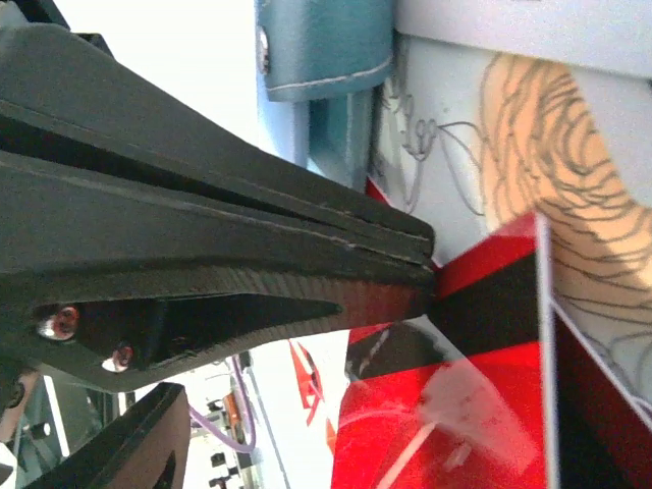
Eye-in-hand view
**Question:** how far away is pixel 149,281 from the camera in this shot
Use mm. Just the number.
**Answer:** 59

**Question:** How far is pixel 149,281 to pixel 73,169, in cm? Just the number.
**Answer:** 2.0

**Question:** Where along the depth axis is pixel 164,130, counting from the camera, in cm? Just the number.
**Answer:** 6.7

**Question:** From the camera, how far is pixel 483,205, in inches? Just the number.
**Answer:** 2.6

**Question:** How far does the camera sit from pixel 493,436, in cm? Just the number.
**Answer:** 6.0

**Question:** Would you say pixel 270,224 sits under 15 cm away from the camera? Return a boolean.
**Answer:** true

